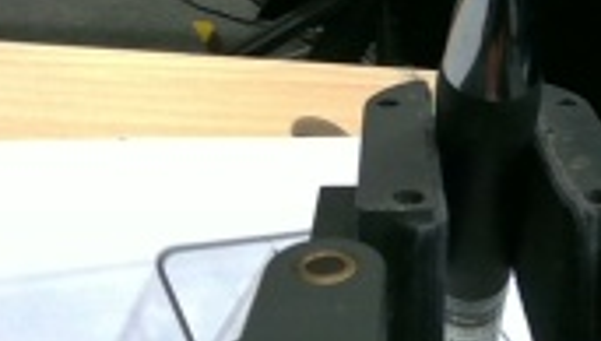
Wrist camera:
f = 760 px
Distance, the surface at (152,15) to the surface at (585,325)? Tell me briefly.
Around 68.4 in.

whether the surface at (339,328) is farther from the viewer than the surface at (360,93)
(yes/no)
no

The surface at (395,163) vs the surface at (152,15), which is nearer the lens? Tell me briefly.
the surface at (395,163)

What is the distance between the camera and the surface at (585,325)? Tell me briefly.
Estimated at 3.1 in.

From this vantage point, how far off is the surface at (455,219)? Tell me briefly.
Close to 3.9 in.

